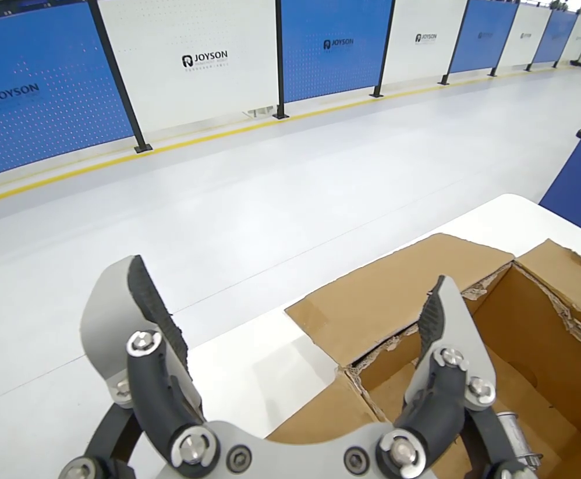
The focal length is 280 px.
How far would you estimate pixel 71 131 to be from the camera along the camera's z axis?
213.2cm

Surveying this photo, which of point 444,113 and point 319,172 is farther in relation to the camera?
point 444,113

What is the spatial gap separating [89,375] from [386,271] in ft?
4.10

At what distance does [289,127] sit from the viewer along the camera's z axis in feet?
9.30

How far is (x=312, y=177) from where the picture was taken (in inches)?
84.24

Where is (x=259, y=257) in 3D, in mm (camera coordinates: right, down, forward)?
(-166, 100, 1527)

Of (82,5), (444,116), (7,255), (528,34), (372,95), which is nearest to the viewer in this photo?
(7,255)

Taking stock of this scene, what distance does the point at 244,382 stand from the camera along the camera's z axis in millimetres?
393

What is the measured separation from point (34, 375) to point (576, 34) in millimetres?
9190

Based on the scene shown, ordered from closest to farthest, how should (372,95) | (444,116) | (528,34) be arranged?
(444,116) < (372,95) < (528,34)

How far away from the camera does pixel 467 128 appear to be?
289.6cm

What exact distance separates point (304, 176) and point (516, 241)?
5.417ft

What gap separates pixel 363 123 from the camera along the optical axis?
2936 millimetres

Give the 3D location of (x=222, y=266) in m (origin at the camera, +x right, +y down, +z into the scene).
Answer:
(-0.361, 0.142, 1.474)

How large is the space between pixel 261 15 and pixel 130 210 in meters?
1.99

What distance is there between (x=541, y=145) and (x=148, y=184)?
11.820 feet

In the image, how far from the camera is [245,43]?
8.181 ft

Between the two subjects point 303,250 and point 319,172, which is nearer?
point 303,250

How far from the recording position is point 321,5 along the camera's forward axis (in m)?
2.68

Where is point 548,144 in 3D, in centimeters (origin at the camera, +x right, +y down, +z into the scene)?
(258.4, -97.2, 268.8)

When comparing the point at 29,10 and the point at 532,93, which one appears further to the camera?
the point at 532,93

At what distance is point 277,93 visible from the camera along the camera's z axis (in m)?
2.89

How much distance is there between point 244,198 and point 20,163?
1746 mm
